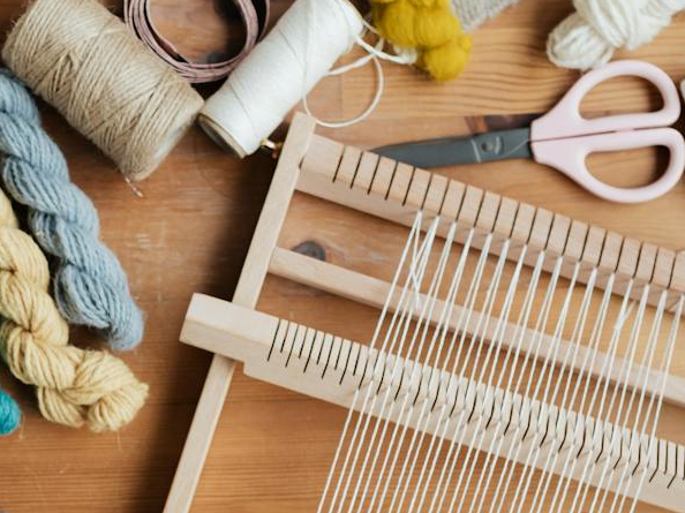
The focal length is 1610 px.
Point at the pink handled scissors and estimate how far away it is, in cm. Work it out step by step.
Pixel: (571, 138)
Edge pixels: (379, 153), (682, 135)
Apparent size = √((682 - 379)² + (153 - 135)²) = 304 px
True size ≈ 13.4 cm
Distance = focal length · true size / apparent size = 1610 · 13.4 / 304 = 71.0 cm
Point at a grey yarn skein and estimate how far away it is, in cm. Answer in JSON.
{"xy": [23, 151], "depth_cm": 67.3}
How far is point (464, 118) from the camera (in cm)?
71.9
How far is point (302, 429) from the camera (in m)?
0.717
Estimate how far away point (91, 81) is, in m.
0.669
